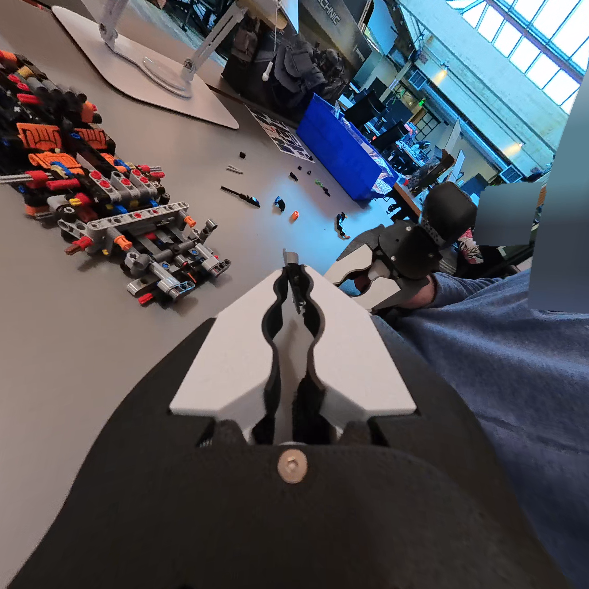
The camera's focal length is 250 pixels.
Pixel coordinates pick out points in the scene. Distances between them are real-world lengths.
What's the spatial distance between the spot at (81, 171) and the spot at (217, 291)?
130 mm
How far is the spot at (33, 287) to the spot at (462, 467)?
217 mm
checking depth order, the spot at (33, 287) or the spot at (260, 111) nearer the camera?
The spot at (33, 287)
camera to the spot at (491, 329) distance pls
232 mm
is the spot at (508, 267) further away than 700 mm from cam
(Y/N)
Y
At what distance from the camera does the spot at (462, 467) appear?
52 mm
